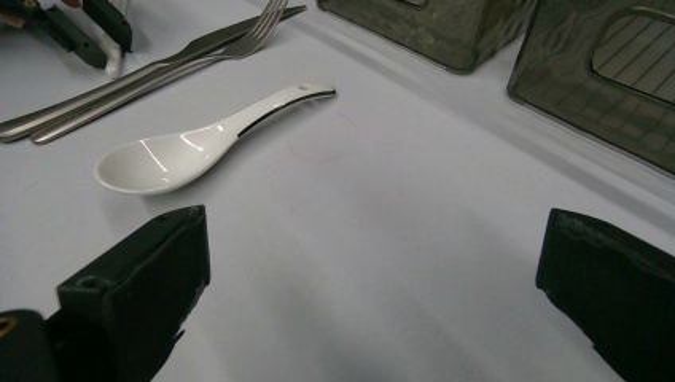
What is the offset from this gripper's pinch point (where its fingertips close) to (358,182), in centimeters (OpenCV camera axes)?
(0.2, -1.1, 6.1)

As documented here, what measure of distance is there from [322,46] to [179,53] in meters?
0.105

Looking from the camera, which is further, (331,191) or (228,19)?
(228,19)

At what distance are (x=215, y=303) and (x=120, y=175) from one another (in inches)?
3.25

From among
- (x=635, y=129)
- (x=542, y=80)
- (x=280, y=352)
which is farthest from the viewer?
(x=542, y=80)

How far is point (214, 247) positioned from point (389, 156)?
3.82 inches

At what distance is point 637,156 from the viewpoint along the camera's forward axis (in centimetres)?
16.6

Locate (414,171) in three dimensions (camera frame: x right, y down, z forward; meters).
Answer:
(0.039, -0.010, 0.174)

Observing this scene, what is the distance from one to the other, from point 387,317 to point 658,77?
21.2 cm

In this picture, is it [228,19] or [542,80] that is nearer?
[542,80]

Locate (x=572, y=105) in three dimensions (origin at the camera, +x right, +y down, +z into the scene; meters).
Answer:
(0.121, -0.044, 0.176)

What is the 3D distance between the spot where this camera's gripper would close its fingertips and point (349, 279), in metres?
0.043

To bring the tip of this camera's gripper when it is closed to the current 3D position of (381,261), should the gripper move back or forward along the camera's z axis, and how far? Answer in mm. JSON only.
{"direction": "forward", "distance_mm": 34}

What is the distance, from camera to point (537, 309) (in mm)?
129

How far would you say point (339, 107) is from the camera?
0.208 metres

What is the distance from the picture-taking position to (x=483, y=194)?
16.2cm

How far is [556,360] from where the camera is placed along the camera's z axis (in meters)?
0.118

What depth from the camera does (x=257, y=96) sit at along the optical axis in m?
0.222

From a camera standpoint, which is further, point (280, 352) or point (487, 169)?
point (487, 169)

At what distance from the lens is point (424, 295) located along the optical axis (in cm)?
13.6

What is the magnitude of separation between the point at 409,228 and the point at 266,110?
105 millimetres

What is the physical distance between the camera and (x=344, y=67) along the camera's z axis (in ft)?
0.759

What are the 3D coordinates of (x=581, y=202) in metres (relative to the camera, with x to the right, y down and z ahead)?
(0.110, 0.005, 0.154)

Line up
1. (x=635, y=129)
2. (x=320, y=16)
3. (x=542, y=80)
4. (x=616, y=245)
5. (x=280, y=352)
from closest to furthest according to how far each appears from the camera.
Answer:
(x=616, y=245) < (x=280, y=352) < (x=635, y=129) < (x=542, y=80) < (x=320, y=16)

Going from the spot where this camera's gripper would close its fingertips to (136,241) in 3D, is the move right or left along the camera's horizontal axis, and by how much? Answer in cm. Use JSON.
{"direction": "left", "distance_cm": 4.9}

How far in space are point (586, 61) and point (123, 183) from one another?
0.746ft

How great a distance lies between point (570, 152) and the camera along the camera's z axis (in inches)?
6.78
